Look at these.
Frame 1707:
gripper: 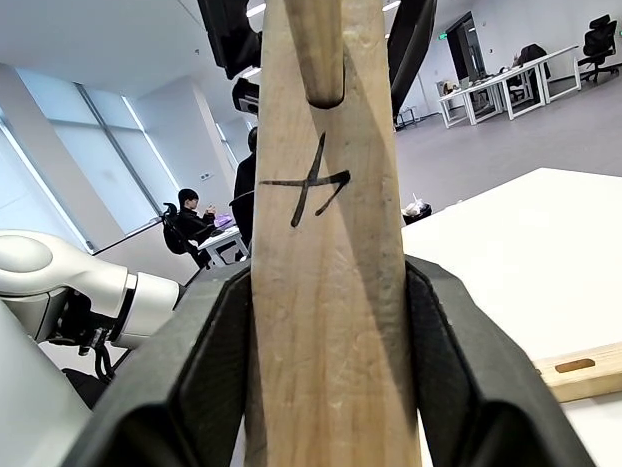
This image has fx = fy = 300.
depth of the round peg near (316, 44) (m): 0.080
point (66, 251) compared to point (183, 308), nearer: point (183, 308)
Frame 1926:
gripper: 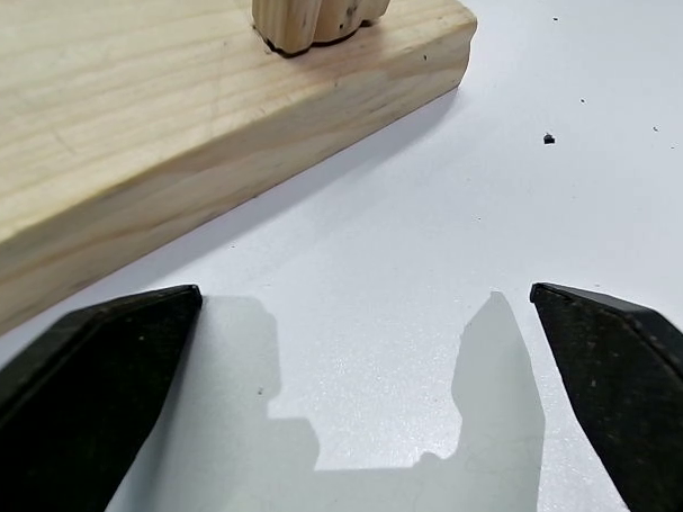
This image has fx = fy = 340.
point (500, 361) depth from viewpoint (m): 0.101
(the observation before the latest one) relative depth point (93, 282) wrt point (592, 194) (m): -0.221
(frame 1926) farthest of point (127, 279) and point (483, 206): point (483, 206)
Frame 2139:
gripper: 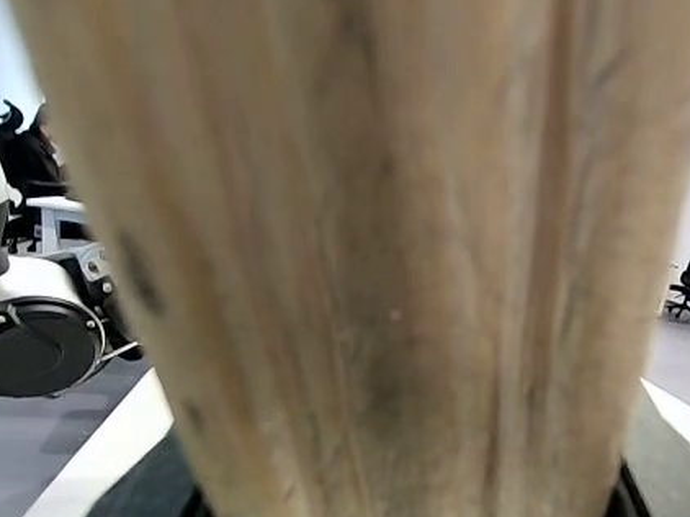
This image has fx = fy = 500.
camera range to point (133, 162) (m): 0.046
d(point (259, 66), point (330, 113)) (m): 0.006
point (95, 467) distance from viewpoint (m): 0.388
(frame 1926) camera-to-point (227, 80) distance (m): 0.108
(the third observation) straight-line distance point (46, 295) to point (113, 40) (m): 0.312
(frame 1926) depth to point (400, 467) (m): 0.087
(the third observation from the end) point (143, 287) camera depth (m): 0.333
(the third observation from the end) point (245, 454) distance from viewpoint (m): 0.072
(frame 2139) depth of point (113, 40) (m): 0.043
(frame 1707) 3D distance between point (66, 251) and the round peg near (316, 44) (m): 0.343
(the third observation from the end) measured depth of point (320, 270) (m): 0.083
